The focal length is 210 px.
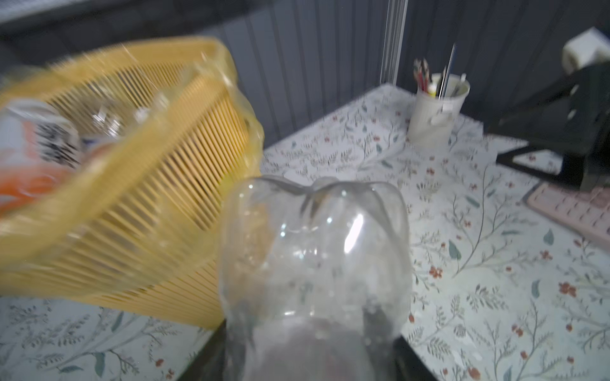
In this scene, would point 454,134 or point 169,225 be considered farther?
point 454,134

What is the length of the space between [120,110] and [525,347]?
60.2cm

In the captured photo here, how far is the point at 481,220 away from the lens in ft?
1.226

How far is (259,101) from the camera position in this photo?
53.8 centimetres

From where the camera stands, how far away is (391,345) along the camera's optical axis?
6.8 cm

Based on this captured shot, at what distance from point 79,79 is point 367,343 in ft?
1.306

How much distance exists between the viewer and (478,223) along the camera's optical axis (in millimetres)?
373

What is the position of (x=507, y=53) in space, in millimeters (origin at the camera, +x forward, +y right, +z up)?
(464, 438, 278)

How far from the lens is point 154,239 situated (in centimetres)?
14.4

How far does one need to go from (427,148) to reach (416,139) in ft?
0.105

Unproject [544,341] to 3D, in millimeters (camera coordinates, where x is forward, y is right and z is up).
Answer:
(268, 300, -177)

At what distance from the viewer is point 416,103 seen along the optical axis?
46.6cm

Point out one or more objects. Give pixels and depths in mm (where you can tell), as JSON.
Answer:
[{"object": "bin", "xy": [138, 158], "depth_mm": 121}, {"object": "clear plastic bottle", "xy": [313, 250]}]

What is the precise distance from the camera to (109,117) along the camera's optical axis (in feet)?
0.930

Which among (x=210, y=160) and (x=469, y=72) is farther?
(x=469, y=72)

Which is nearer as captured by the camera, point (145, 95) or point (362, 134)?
point (145, 95)

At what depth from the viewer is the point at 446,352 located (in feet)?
0.905

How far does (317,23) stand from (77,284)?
0.597 metres
